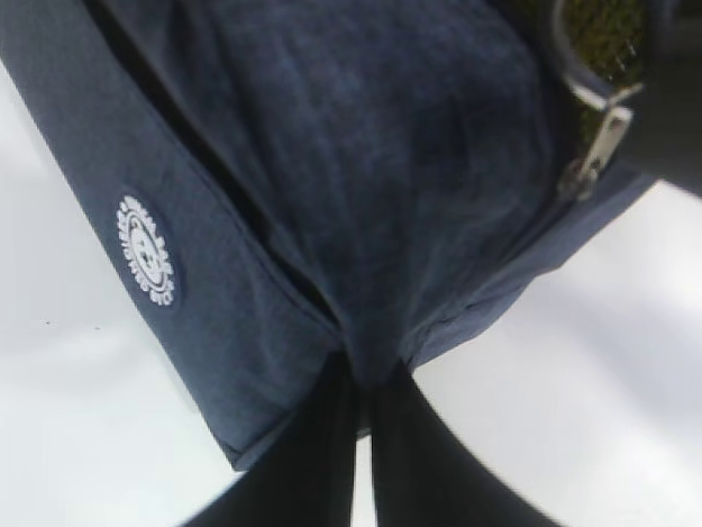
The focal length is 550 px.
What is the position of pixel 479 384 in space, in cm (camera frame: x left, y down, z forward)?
(-5.8, 5.5, 25.4)

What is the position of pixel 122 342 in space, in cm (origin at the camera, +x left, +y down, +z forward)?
(9.7, 3.3, 23.8)

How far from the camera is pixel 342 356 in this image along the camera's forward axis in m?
0.112

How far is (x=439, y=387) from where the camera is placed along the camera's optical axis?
0.251m

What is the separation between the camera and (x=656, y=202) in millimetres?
289

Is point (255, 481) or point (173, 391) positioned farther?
point (173, 391)

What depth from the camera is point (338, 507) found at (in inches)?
2.76

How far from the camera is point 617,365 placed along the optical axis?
0.266 metres

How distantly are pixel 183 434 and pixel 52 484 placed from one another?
0.168 ft

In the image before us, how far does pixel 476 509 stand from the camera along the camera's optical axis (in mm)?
66

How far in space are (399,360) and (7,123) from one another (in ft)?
0.777

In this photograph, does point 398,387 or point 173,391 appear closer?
point 398,387

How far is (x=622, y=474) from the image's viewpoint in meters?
0.254

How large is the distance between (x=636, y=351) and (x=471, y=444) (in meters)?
0.095

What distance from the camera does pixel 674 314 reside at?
0.907 ft

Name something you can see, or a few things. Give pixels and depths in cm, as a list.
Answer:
- white table (601, 368): 26.5 cm

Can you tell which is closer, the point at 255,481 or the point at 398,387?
the point at 255,481

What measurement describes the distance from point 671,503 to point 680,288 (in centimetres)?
10.2
